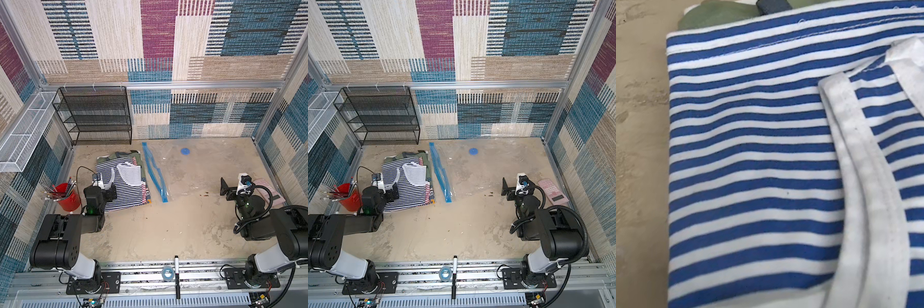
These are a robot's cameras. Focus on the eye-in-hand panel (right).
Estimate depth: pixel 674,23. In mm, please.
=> 290 mm
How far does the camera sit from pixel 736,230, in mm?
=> 146 mm
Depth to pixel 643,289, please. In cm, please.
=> 17.5 cm
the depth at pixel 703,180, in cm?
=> 16.1 cm
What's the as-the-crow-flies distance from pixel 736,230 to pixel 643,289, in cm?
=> 6.2 cm
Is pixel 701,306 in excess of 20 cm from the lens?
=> No
